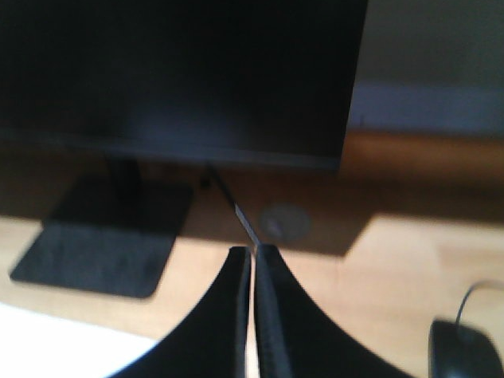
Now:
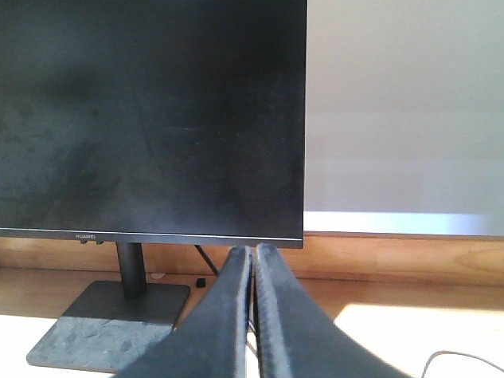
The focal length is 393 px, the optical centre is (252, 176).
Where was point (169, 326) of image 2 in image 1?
[170, 241]
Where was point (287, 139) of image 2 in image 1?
[333, 17]
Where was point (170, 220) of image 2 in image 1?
[162, 129]
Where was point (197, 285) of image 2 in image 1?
[202, 187]
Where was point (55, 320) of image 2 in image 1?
[41, 229]
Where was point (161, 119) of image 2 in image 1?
out of view
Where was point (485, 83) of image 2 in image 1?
out of view
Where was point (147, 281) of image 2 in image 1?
[142, 177]
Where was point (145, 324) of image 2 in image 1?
[142, 237]
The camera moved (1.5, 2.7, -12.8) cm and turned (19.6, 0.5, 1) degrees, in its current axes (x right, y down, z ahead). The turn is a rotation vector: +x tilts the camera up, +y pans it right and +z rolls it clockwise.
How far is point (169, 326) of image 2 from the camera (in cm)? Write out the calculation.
Match in image 1: (170, 241)
Lens distortion: small
Without the rotation = (170, 241) rotated by (-19.6, -0.5, -1) degrees = (158, 396)
Parallax in y = 396 - 326 = 70 px
Pixels from centre = 396 - 176 = 220 px
Depth = (focal length * move down - pixels from centre * move ahead) / parallax = (393 * 2.7 - 220 * (-12.8)) / 70 = (1061.1 - (-2816)) / 70 = 3877.1 / 70 = 55.4 cm
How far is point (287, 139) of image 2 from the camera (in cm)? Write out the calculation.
Match in image 1: (333, 17)
Lens distortion: small
Without the rotation = (333, 17) rotated by (-19.6, -0.5, -1) degrees = (322, 158)
Parallax in x = 322 - 287 = 35 px
Pixels from centre = 322 - 252 = 70 px
Depth = (focal length * move right - pixels from centre * move ahead) / parallax = (393 * 1.5 - 70 * (-12.8)) / 35 = (589.5 - (-896)) / 35 = 1485.5 / 35 = 42.4 cm
